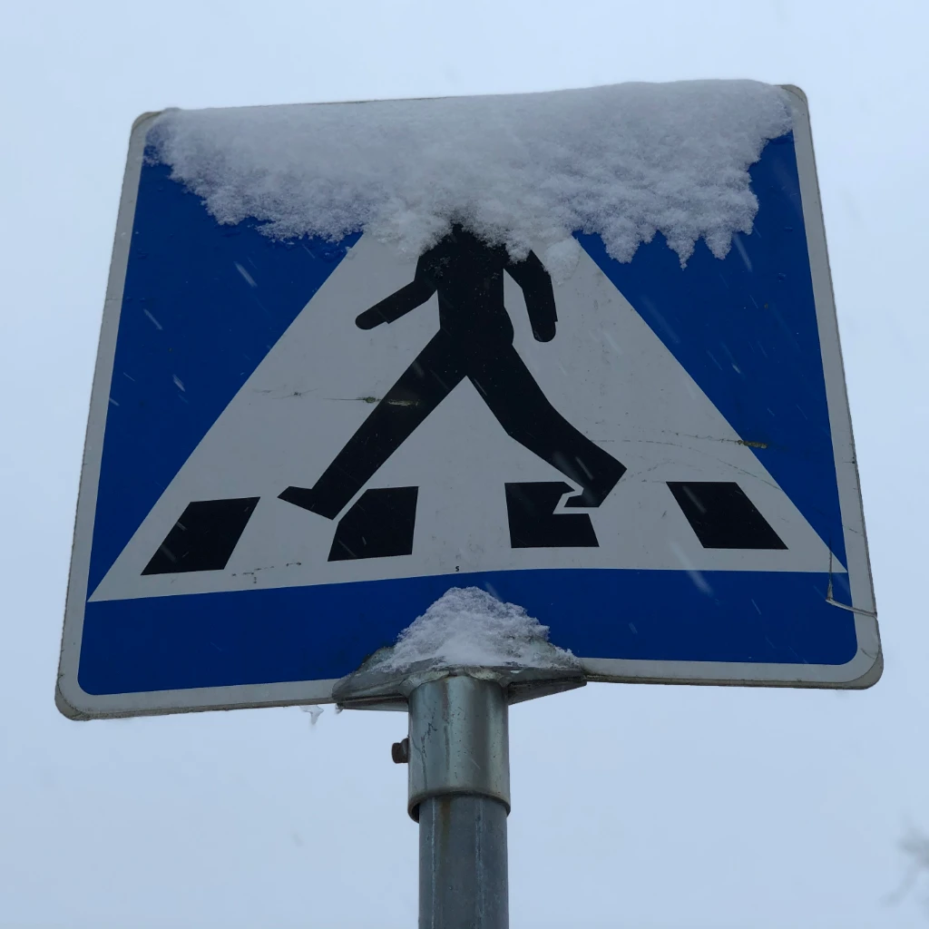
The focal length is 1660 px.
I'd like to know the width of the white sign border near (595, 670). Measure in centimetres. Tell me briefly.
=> Something like 64 cm.
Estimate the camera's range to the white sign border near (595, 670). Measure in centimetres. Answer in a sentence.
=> The camera is 130 cm from the white sign border near (595, 670).
